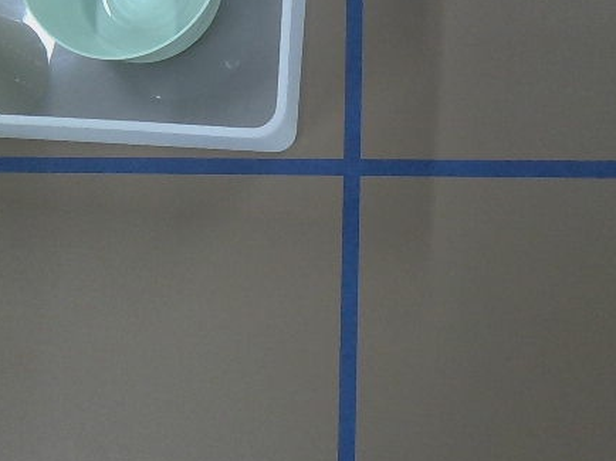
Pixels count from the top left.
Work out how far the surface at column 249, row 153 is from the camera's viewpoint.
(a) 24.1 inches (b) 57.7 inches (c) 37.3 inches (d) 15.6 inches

d

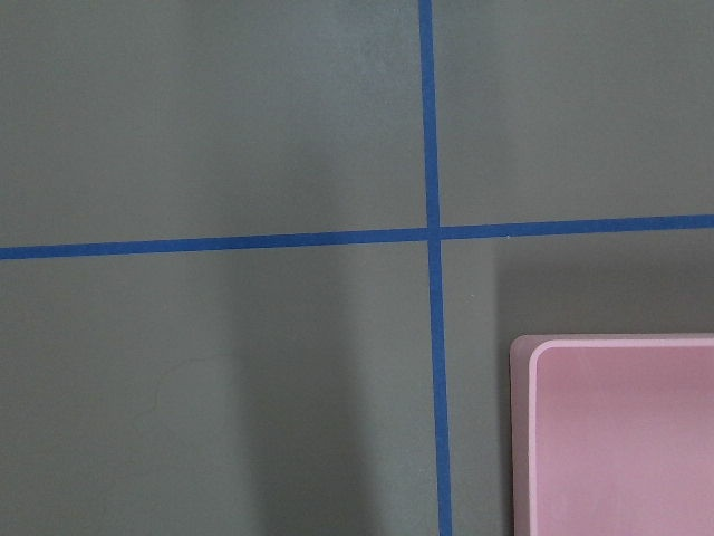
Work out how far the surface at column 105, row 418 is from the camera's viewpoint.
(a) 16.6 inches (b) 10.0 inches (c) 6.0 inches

a

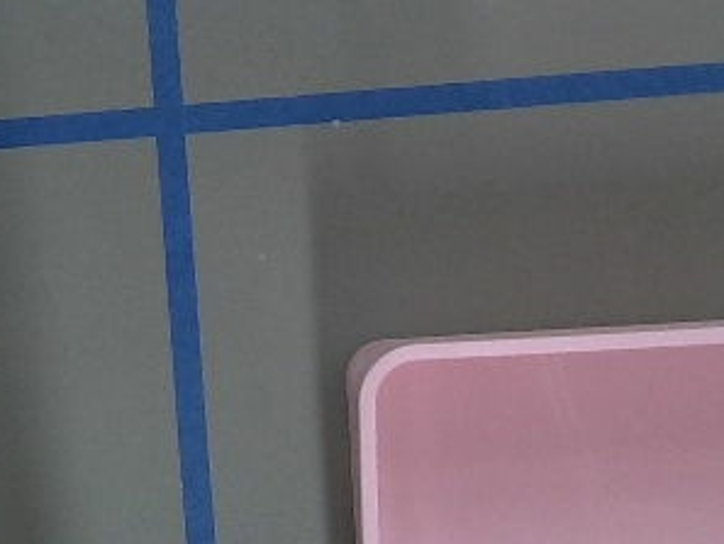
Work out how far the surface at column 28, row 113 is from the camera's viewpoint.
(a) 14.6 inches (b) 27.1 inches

a

